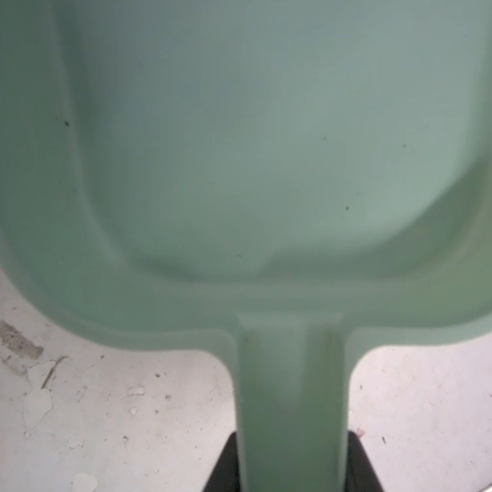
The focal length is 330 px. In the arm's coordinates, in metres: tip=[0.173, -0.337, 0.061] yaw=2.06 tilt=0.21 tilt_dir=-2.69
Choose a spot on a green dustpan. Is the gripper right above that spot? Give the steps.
Green dustpan: at (280, 125)
Going straight down, the gripper lands at: (292, 456)
Gap right in the image ≈ -0.003 m
Gap up in the image ≈ 0.086 m
Image right, in the arm's axes = (cos(yaw), sin(yaw)) = (cos(2.06), sin(2.06)) = (-0.470, 0.883)
Image up, in the arm's axes = (-sin(yaw), cos(yaw)) = (-0.883, -0.470)
Move = gap right × image right + gap up × image up = -0.003 × (-0.470, 0.883) + 0.086 × (-0.883, -0.470) = (-0.075, -0.043) m
Goal = tip + move = (0.173, -0.337) + (-0.075, -0.043) = (0.098, -0.380) m
Distance to move = √((-0.075)² + (-0.043)²) = 0.086 m
Lined up (within 0.02 m)? 0.086 ≥ 0.02, so no
